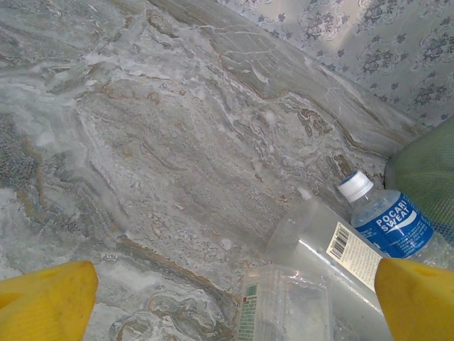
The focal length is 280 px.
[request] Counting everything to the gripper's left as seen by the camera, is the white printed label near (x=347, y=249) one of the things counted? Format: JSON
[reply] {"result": "no"}
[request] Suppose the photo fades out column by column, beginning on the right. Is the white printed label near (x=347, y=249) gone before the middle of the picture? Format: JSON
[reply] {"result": "yes"}
